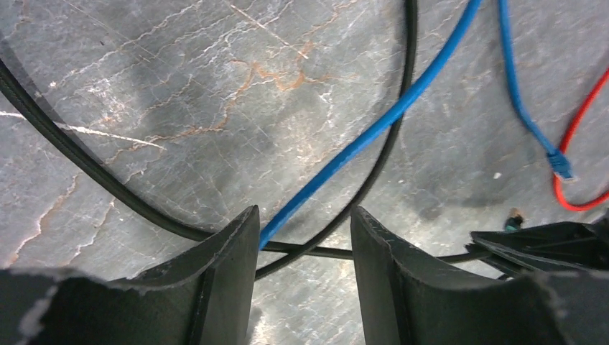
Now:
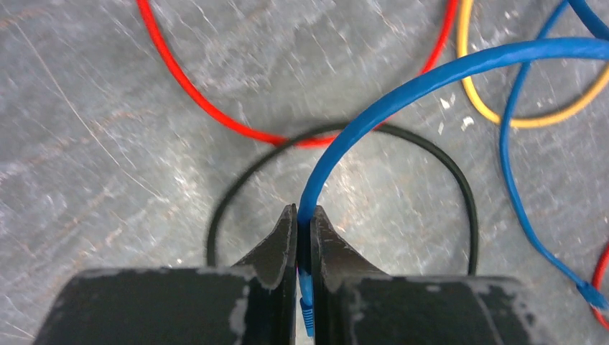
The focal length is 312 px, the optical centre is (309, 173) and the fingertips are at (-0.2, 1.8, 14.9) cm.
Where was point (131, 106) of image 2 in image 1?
out of view
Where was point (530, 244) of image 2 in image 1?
[510, 104]
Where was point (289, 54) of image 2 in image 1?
out of view
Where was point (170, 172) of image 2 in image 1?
out of view
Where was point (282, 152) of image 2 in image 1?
out of view
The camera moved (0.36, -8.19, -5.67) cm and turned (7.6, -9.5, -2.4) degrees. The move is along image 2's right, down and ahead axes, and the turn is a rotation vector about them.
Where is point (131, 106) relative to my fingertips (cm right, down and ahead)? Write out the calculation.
Same point in image 1: out of view, so can't triangulate
Depth ≈ 17.6 cm
Right of the camera = (x - centre x) × depth / focal length = (131 - 309) × 17.6 / 312 = -10.0 cm
Down from the camera = (y - centre y) × depth / focal length = (106 - 173) × 17.6 / 312 = -3.8 cm
From the fingertips = (right, down, depth) - fingertips = (-10.0, -3.8, 17.6) - (-0.2, 1.8, 14.9) = (-9.8, -5.6, 2.7) cm
Between the fingers? no
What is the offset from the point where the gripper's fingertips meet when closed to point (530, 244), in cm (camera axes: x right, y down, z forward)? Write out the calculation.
Same point in image 1: (510, 104)
Lens distortion: small
With the camera's turn undone = (510, 104) rotated by (-7.6, 9.5, 2.4) degrees = (590, 151)
Shift in y = 151 - 244 = -93 px
Pixels from centre = 151 - 173 = -22 px
Depth = (focal length × move down - pixels from centre × move ahead) / shift = (312 × (-8.19) - (-22) × (-5.67)) / (-93) = (-2555.28 - 124.74) / (-93) = -2680.02 / (-93) = 28.8 cm
Right of the camera ≈ 20.6 cm
Down from the camera ≈ 6.6 cm
From the fingertips = (right, down, depth) - fingertips = (20.6, 6.6, 28.8) - (-0.2, 1.8, 14.9) = (20.8, 4.8, 13.9) cm
Between the fingers? no
